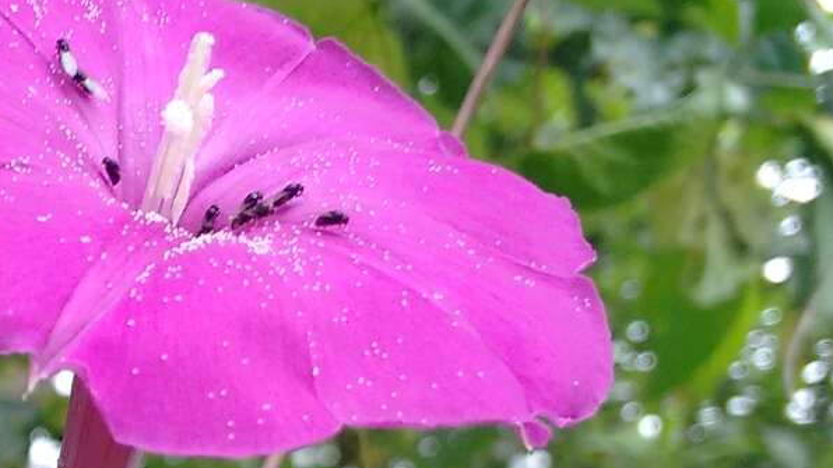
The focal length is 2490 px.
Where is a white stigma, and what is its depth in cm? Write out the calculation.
Position in the image: (185, 133)
Opposite edges: (161, 215), (207, 30)
Size in the image = √((207 - 161)² + (215 - 30)²) = 191 px
Real size ≈ 1.8 cm
Depth = focal length · real size / size in the image = 2490 · 1.8 / 191 = 23.5 cm
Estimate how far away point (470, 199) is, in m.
0.231
